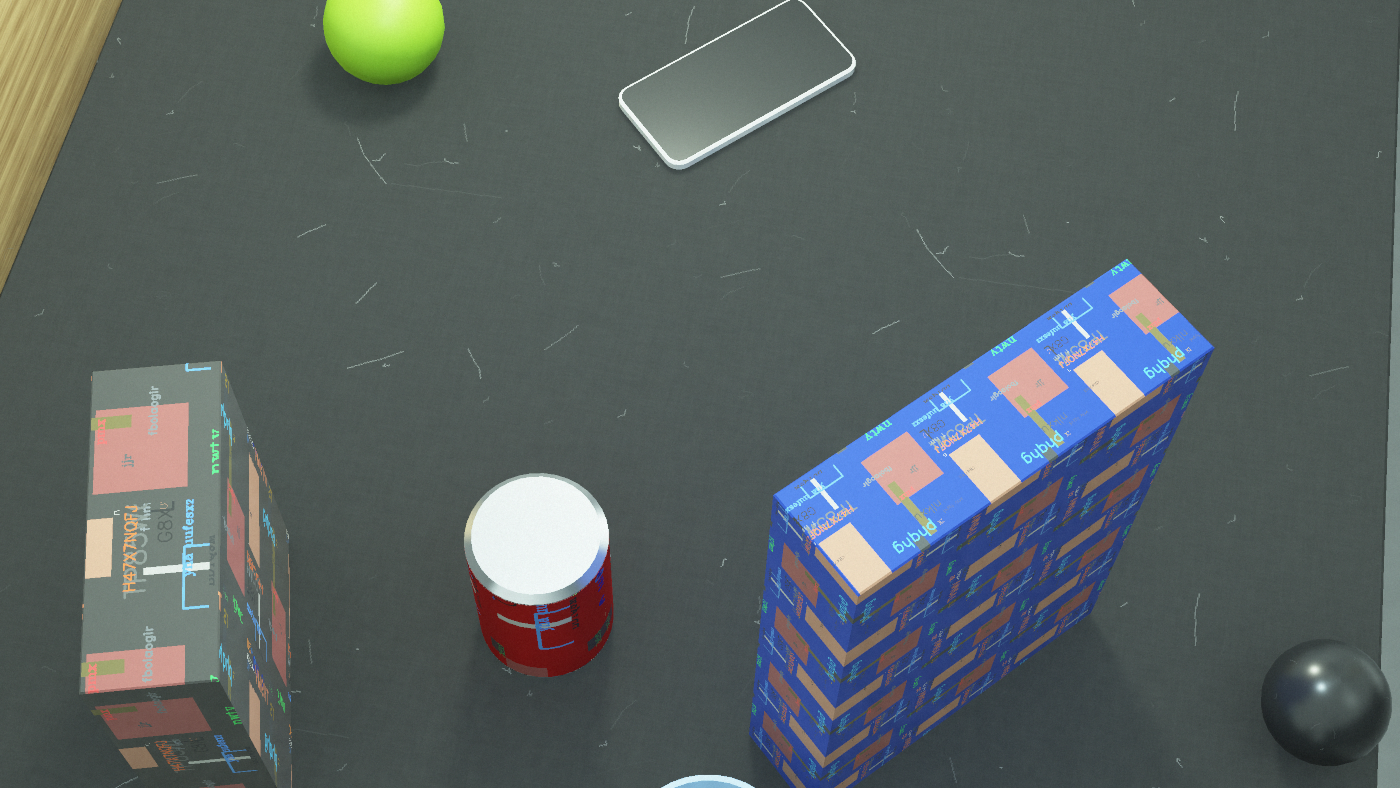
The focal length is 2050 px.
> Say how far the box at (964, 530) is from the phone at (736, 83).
roughly 530 mm
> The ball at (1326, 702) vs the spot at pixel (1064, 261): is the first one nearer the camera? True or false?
true
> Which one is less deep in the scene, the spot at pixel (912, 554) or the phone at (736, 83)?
the spot at pixel (912, 554)
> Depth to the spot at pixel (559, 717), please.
roughly 1113 mm
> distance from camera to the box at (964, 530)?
roughly 853 mm
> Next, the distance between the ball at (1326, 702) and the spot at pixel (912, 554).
roughly 336 mm
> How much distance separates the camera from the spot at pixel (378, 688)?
roughly 1120 mm
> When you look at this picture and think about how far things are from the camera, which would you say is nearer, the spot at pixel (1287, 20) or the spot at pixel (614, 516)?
the spot at pixel (614, 516)
